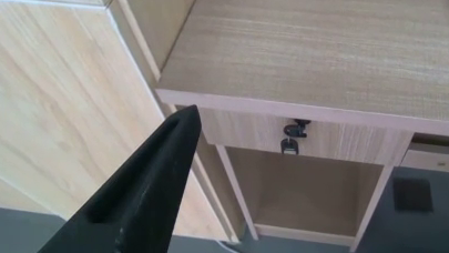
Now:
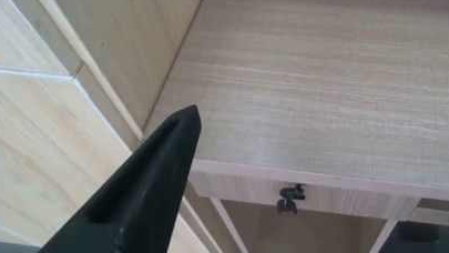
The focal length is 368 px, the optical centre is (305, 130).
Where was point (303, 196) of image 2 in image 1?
[304, 135]
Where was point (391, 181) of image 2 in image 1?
[384, 113]
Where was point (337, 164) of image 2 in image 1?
[336, 99]
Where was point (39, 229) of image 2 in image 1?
[54, 188]
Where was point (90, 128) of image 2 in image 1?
[116, 63]
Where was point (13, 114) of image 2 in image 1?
[47, 51]
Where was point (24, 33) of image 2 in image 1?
out of view
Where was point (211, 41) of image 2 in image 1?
out of view
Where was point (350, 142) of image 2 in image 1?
[348, 82]
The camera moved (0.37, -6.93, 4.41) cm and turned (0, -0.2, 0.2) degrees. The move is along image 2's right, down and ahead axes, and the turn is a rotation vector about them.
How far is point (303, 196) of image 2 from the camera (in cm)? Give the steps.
Match in image 1: (304, 135)
Lens distortion: small
Corrected for the turn = (304, 135) rotated by (0, 0.2, -0.2) degrees = (305, 135)
Parallax in y = 135 - 196 = -61 px
Pixels from centre = 135 - 130 = 5 px
Depth = (focal length * move down - pixels from centre * move ahead) / parallax = (368 * (-6.93) - 5 * 4.41) / (-61) = (-2550.24 - 22.05) / (-61) = -2572.29 / (-61) = 42.2 cm
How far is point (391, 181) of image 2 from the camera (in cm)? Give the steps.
Match in image 1: (384, 113)
Lens distortion: small
Corrected for the turn = (384, 113) rotated by (0, 0.2, -0.2) degrees = (385, 113)
Parallax in y = 113 - 181 = -68 px
Pixels from centre = 113 - 130 = -17 px
Depth = (focal length * move down - pixels from centre * move ahead) / parallax = (368 * (-6.93) - (-17) * 4.41) / (-68) = (-2550.24 - (-74.97)) / (-68) = -2475.27 / (-68) = 36.4 cm
